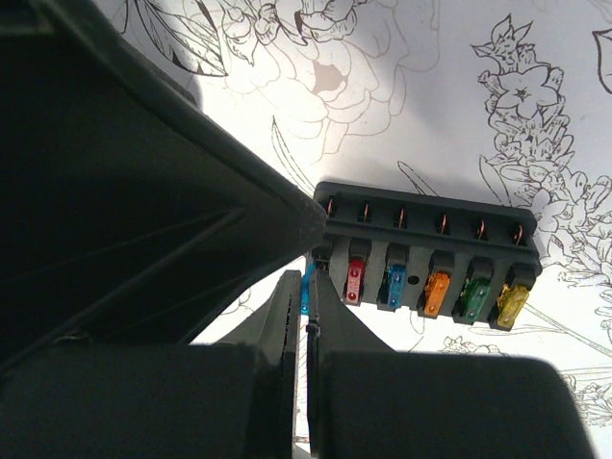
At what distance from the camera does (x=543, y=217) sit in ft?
0.530

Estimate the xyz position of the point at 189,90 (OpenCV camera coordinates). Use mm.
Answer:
(-50, -59, 161)

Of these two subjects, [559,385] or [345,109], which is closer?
[559,385]

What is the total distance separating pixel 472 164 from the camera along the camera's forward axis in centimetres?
15.5

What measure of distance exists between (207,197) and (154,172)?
0.042 ft

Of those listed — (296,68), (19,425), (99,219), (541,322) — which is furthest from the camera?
(541,322)

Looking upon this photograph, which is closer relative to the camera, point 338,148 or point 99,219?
point 99,219

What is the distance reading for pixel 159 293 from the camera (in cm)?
7.9

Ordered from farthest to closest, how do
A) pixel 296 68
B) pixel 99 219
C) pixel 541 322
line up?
pixel 541 322, pixel 296 68, pixel 99 219

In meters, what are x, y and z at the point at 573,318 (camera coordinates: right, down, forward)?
(0.135, 0.045, 0.187)

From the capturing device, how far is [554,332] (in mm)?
194

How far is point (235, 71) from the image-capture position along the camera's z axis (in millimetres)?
153

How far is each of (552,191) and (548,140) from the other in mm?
23

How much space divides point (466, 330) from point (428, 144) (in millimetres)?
110

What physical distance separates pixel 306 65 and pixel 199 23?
4.4 cm

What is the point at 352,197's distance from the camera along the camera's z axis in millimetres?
165

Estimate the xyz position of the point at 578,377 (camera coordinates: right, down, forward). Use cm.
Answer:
(15.3, 8.3, 20.8)

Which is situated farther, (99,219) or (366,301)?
(366,301)

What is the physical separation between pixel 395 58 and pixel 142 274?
4.69 inches

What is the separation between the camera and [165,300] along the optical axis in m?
0.081

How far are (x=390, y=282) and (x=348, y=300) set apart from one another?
0.063 feet

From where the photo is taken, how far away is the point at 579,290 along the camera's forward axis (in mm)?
178

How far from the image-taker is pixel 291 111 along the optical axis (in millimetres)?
157
